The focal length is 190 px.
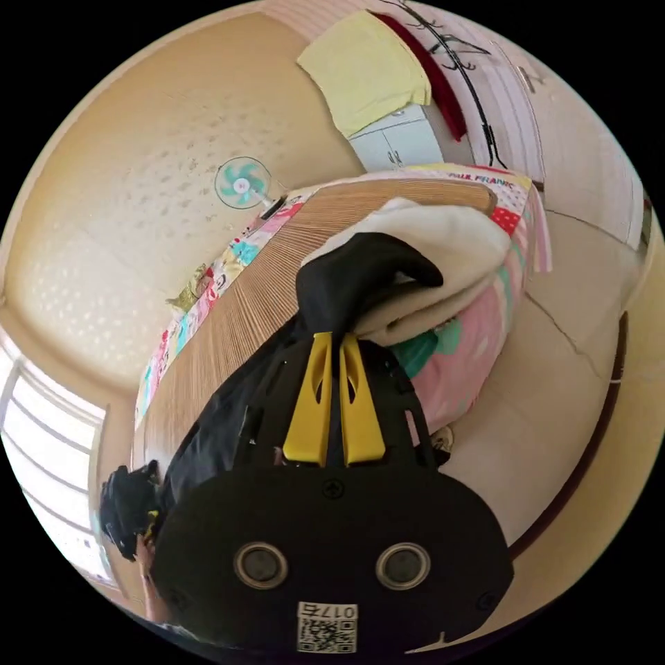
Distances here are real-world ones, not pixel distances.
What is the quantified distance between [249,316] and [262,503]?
0.654 meters

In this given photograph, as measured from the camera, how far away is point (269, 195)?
1292 millimetres

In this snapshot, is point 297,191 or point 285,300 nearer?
point 285,300

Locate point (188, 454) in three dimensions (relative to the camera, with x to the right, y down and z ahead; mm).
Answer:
(-373, 293, 369)

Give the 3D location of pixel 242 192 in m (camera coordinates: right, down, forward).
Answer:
(-0.665, -1.063, 1.084)

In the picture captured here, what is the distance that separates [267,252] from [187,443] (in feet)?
2.687

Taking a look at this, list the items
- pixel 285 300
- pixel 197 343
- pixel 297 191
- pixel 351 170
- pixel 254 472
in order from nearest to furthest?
pixel 254 472 < pixel 285 300 < pixel 197 343 < pixel 297 191 < pixel 351 170

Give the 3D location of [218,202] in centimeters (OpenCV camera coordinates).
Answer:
(-93.0, -110.7, 118.0)

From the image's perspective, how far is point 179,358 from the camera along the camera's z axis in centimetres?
90.1

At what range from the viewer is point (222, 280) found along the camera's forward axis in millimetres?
1056

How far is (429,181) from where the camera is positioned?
0.417m

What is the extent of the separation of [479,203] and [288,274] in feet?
1.893

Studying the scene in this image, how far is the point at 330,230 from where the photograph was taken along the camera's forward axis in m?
0.594

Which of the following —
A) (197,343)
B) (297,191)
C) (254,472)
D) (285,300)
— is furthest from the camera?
(297,191)

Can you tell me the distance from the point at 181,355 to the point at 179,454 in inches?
27.67

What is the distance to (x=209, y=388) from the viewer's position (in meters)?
0.560

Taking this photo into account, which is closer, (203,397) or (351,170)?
(203,397)

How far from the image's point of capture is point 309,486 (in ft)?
0.147

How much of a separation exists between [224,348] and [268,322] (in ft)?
0.773

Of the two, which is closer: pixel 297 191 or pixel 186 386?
pixel 186 386

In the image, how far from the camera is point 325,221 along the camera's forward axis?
0.654m

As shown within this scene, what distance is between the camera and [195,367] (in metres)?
0.707

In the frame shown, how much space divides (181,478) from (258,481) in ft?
1.867
